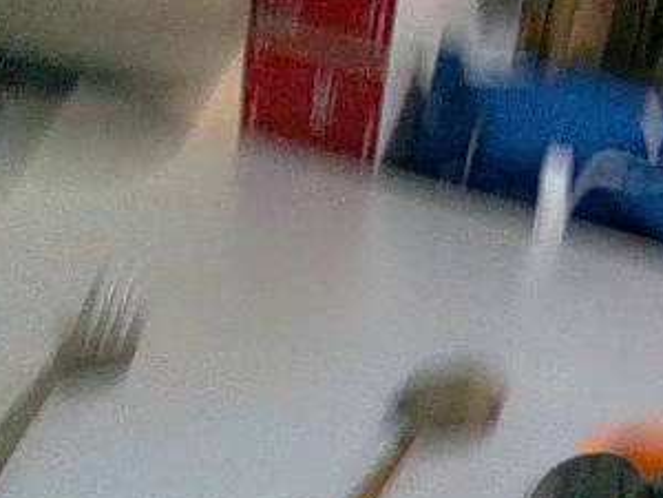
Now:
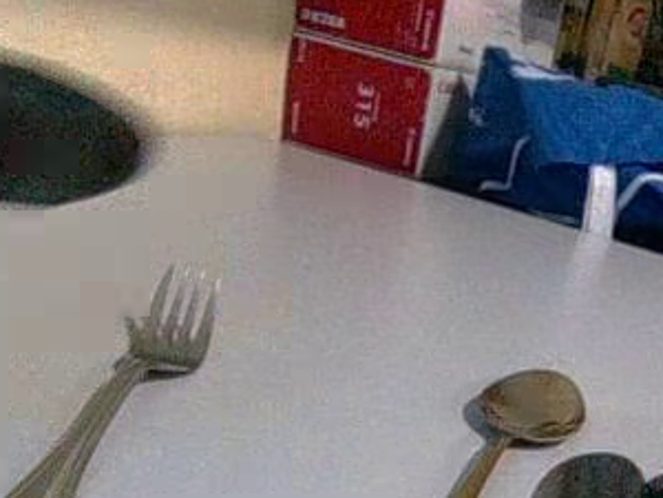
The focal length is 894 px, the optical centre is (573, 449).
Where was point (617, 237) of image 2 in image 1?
[571, 229]
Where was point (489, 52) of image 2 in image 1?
[445, 46]
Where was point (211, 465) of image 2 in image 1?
[124, 464]
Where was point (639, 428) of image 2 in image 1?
[557, 421]
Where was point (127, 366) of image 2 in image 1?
[50, 370]
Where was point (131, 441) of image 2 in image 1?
[48, 442]
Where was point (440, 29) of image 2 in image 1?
[395, 23]
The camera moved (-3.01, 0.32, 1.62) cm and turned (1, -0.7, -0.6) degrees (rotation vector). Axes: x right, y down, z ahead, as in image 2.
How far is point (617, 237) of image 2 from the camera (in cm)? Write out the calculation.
Same point in image 1: (571, 229)
Lens distortion: small
Corrected for the turn = (571, 229) rotated by (-1, 0.7, 0.6) degrees = (584, 246)
Shift in x = 584 − 617 = -33 px
Pixels from centre = 584 − 573 = 11 px
Depth = (focal length × move right − pixels from centre × move ahead) ÷ shift = (894 × (-3.01) − 11 × 1.62) ÷ (-33) = (-2690.94 − 17.82) ÷ (-33) = -2708.76 ÷ (-33) = 82.1 cm
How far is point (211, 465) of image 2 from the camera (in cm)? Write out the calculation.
Same point in image 1: (124, 464)
Lens distortion: small
Corrected for the turn = (124, 464) rotated by (-1, 0.7, 0.6) degrees = (137, 475)
Shift in x = 137 − 211 = -74 px
Pixels from centre = 137 − 573 = -436 px
Depth = (focal length × move right − pixels from centre × move ahead) ÷ shift = (894 × (-3.01) − (-436) × 1.62) ÷ (-74) = (-2690.94 − (-706.32)) ÷ (-74) = -1984.62 ÷ (-74) = 26.8 cm
